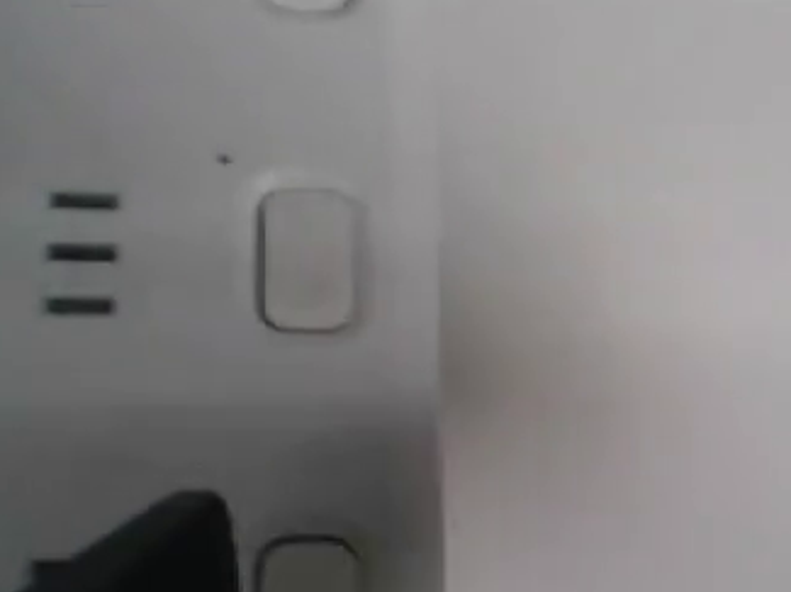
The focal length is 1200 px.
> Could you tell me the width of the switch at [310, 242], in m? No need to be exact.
0.01 metres
